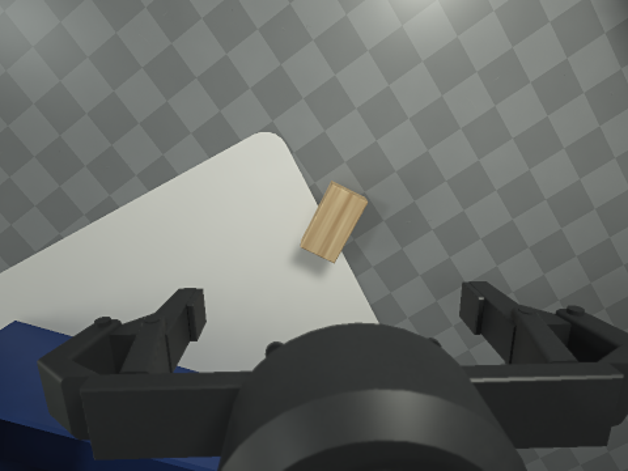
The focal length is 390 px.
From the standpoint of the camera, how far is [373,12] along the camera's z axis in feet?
0.862

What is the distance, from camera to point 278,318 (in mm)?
325

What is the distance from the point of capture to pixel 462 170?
0.954 ft

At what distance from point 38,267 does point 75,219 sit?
0.054 m

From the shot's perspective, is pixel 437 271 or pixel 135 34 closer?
pixel 135 34

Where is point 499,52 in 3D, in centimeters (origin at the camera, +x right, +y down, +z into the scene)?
(12.6, -12.4, 26.9)

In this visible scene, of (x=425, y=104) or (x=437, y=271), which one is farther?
(x=437, y=271)

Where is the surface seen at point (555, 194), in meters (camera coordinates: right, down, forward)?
(0.181, -0.030, 0.295)

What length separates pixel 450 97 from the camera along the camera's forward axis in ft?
0.909

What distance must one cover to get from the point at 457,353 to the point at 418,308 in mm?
56

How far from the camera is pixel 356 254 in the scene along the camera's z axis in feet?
1.016

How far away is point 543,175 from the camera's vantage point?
29.1 centimetres

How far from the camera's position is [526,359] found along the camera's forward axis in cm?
10.9

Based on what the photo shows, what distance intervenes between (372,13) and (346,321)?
0.750 feet

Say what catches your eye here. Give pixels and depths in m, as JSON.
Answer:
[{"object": "bin", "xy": [8, 395], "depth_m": 0.260}, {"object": "block", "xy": [332, 221], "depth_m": 0.280}]

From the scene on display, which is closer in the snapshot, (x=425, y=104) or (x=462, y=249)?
(x=425, y=104)

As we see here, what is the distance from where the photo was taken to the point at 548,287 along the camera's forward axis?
0.315m

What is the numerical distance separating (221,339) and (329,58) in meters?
0.236
